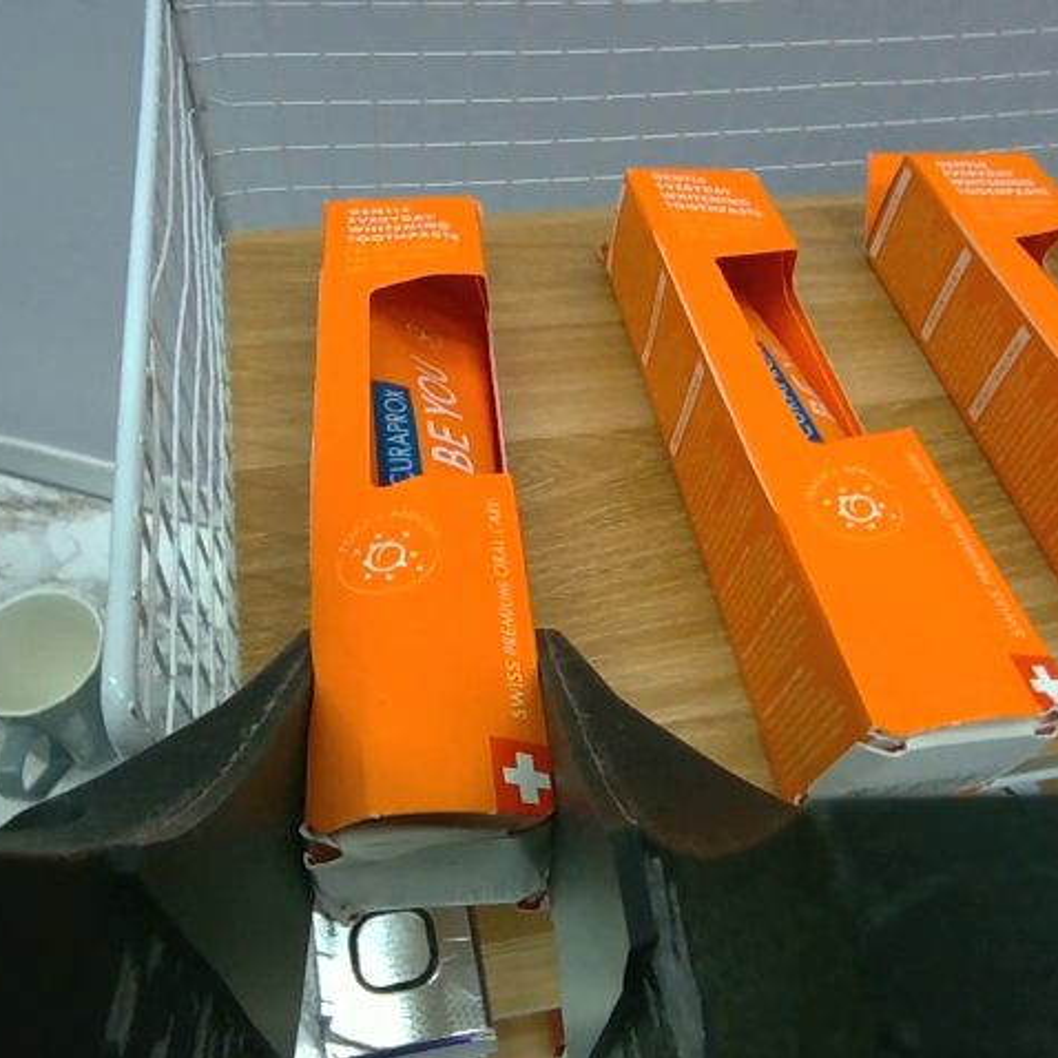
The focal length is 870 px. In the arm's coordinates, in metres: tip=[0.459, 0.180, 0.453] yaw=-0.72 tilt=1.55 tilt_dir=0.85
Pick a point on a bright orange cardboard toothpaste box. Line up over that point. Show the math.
Bright orange cardboard toothpaste box: at (415, 510)
Spot straight below the gripper: (433, 650)
Offset right in the image ≈ -0.003 m
Offset up in the image ≈ 0.012 m
Image right, in the arm's axes = (cos(yaw), sin(yaw)) = (cos(-0.72), sin(-0.72)) = (0.752, -0.659)
Image up, in the arm's axes = (-sin(yaw), cos(yaw)) = (0.659, 0.752)
Move = offset right × image right + offset up × image up = -0.003 × (0.752, -0.659) + 0.012 × (0.659, 0.752) = (0.006, 0.011) m
Target = tip + move = (0.459, 0.180) + (0.006, 0.011) = (0.465, 0.191) m
Distance to move = √(0.006² + 0.011²) = 0.013 m
Lined up to begin with (within 0.02 m)? 0.013 < 0.02, so yes
